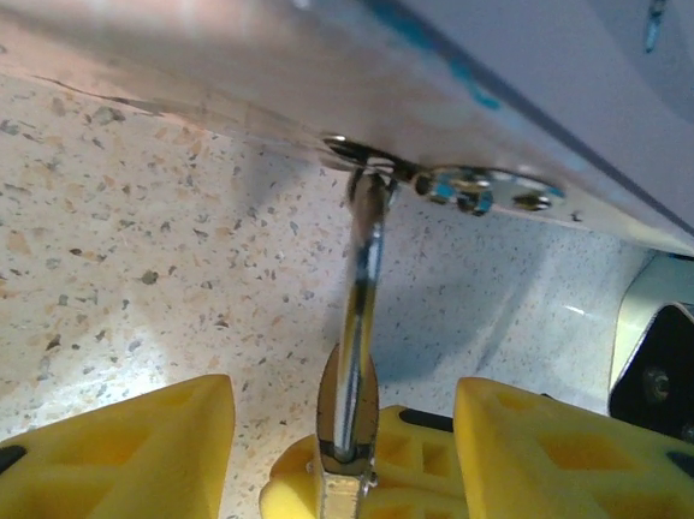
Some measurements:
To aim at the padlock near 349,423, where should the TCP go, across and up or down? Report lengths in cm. 0.1 right, 0.5 down
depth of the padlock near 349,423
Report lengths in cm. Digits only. 9.4
